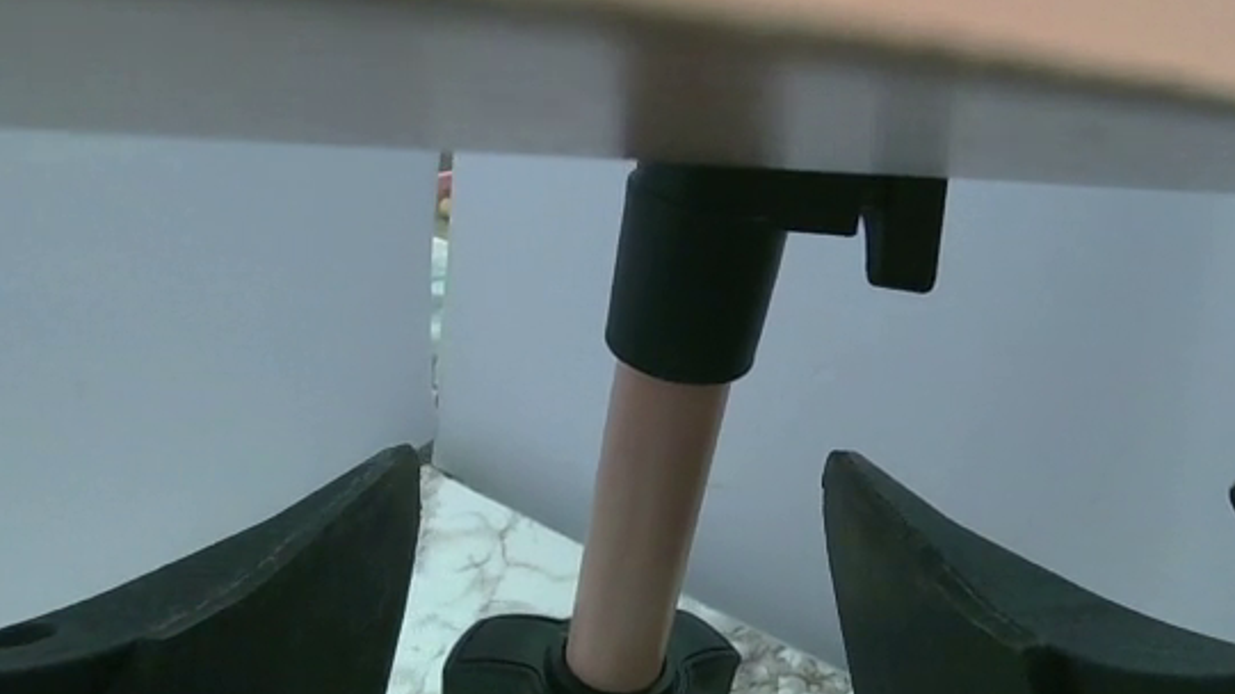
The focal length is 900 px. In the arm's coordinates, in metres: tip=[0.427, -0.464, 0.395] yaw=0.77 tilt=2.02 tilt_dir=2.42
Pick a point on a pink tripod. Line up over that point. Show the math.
Pink tripod: pixel (644, 528)
Where the gripper would land: (611, 516)
Gap right in the image ≈ 0.006 m
Gap up in the image ≈ 0.001 m
Image right, in the arm's axes = (cos(yaw), sin(yaw)) = (cos(0.77), sin(0.77)) = (0.718, 0.696)
Image up, in the arm's axes = (-sin(yaw), cos(yaw)) = (-0.696, 0.718)
Move = gap right × image right + gap up × image up = 0.006 × (0.718, 0.696) + 0.001 × (-0.696, 0.718) = (0.004, 0.005) m
Target = tip + move = (0.427, -0.464) + (0.004, 0.005) = (0.431, -0.459) m
Distance to move = √(0.004² + 0.005²) = 0.006 m
Lined up to begin with (within 0.02 m)? 0.006 < 0.02, so yes
